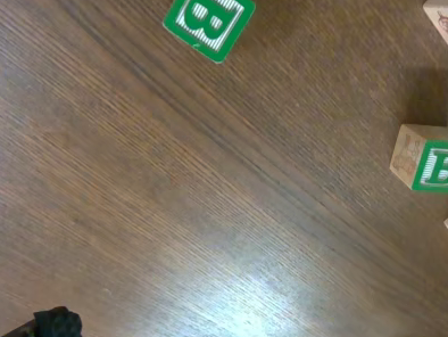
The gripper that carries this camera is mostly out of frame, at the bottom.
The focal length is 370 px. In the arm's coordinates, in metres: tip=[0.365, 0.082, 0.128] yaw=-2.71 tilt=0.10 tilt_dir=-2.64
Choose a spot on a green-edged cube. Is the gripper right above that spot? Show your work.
Green-edged cube: at (432, 153)
Where the gripper would land: (238, 152)
Error right in the image ≈ 0.103 m
Error up in the image ≈ 0.008 m
Image right, in the arm's axes = (cos(yaw), sin(yaw)) = (cos(-2.71), sin(-2.71)) = (-0.908, -0.418)
Image up, in the arm's axes = (-sin(yaw), cos(yaw)) = (0.418, -0.908)
Move = error right × image right + error up × image up = 0.103 × (-0.908, -0.418) + 0.008 × (0.418, -0.908) = (-0.090, -0.050) m
New position = tip + move = (0.365, 0.082) + (-0.090, -0.050) = (0.275, 0.032) m
Distance to move = √((-0.090)² + (-0.050)²) = 0.103 m
Lined up (within 0.02 m)? 0.103 ≥ 0.02, so no
